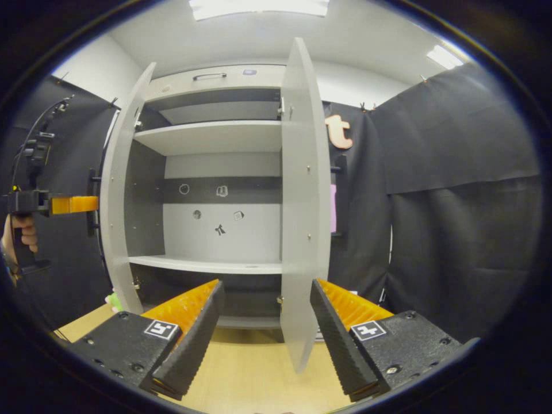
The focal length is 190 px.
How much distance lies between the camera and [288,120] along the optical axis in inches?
14.59

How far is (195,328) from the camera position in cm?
7.3

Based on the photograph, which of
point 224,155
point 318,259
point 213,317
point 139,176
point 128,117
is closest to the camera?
point 213,317

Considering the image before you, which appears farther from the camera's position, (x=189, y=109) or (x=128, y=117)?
(x=189, y=109)

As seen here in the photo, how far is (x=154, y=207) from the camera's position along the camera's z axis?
0.625 meters

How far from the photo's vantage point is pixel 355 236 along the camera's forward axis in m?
1.052

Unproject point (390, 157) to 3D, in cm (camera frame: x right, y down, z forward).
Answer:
(75.9, -37.5, 101.2)

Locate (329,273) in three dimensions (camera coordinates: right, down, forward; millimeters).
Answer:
(334, 466, 1038)

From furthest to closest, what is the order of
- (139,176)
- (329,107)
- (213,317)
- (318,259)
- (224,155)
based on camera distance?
(329,107), (224,155), (139,176), (318,259), (213,317)

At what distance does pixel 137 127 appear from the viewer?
0.424m

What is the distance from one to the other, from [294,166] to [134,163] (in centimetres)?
52.5

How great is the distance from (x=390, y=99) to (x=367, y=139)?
1.386 ft

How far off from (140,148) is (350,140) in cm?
117.1

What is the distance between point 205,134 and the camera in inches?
19.75

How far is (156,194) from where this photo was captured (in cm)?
64.0

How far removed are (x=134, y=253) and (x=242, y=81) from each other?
2.392 ft

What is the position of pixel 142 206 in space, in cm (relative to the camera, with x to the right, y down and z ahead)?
(-47.5, -0.7, 53.2)

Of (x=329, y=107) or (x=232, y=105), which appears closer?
(x=232, y=105)

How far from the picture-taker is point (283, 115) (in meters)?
0.449

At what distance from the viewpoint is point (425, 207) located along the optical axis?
0.795m

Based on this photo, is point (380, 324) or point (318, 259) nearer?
point (380, 324)

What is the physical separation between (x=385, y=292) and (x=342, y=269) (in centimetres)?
45.8

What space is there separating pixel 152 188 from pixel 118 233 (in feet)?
0.927
